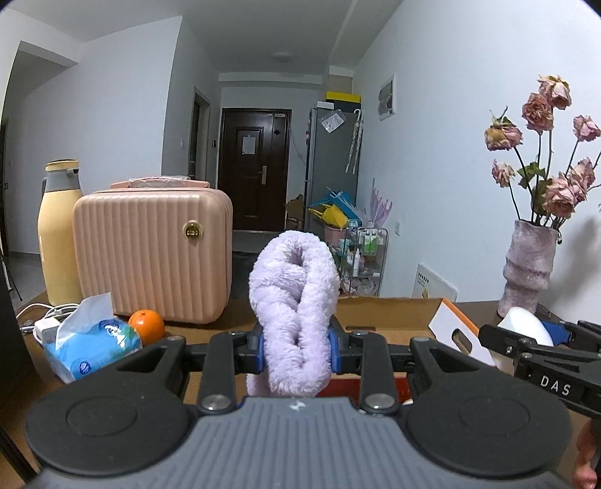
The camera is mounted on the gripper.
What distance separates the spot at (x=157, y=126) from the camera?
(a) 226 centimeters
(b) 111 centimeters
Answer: (a) 226 centimeters
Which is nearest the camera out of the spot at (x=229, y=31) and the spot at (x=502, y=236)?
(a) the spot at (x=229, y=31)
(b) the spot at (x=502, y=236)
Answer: (b) the spot at (x=502, y=236)
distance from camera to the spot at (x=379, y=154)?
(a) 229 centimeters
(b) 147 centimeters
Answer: (a) 229 centimeters
